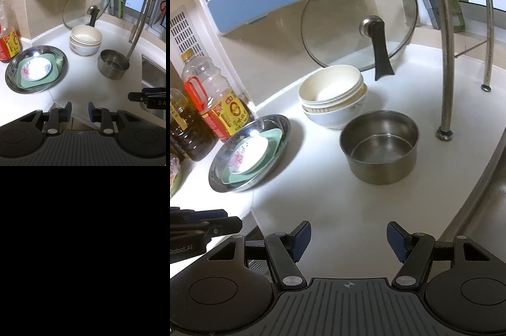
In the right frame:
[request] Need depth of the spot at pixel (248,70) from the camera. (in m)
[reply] 0.377 m
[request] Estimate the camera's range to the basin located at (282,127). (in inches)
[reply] 15.6 in
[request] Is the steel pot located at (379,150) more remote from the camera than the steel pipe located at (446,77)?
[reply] Yes
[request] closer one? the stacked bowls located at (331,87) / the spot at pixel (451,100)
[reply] The spot at pixel (451,100)
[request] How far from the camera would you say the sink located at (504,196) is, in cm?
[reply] 34.8 cm
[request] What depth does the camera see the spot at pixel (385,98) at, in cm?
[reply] 40.7 cm
